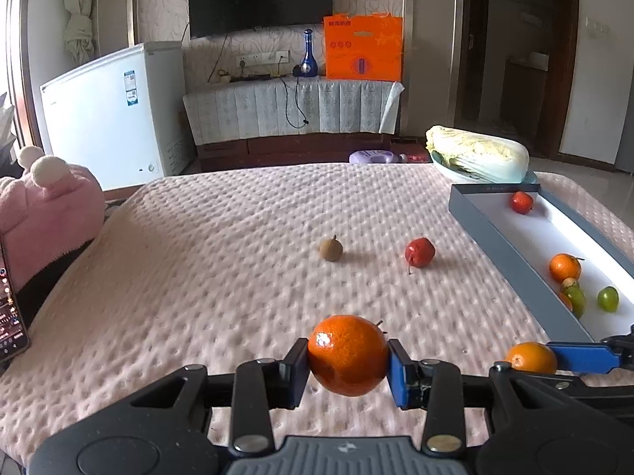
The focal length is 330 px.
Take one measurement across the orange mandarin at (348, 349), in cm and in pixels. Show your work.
Real span ≈ 3.7 cm
Edge pixels: (348, 314), (348, 396)
Apparent span = 396 - 314 = 82 px
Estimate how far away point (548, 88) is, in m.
2.052
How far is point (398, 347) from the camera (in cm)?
13.7
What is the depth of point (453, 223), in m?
0.431
